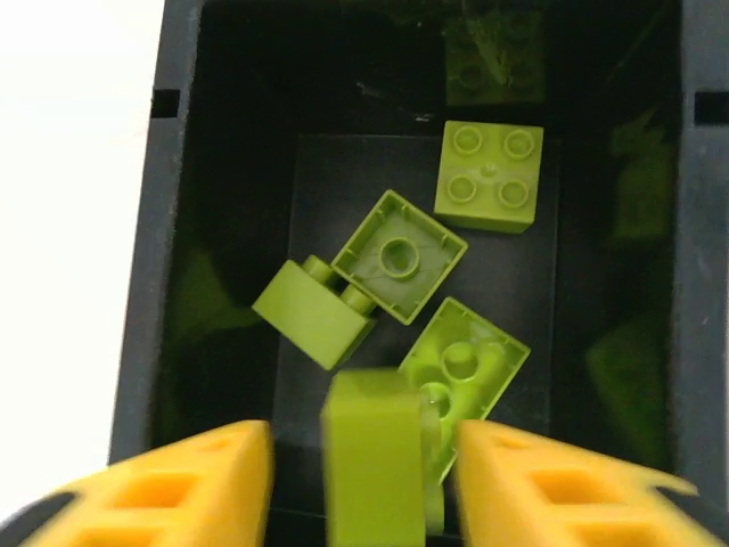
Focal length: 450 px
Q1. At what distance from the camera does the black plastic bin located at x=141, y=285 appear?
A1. The depth is 9.8 centimeters.

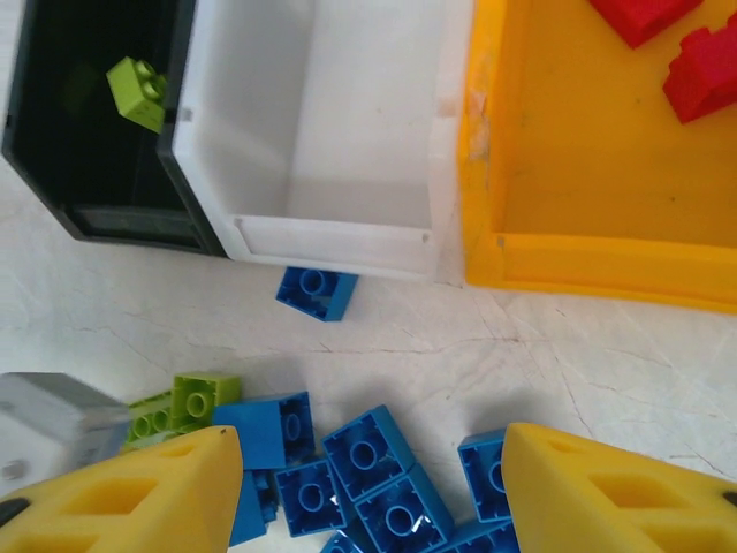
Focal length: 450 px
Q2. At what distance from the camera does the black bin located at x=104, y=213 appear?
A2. The depth is 24.6 centimeters.

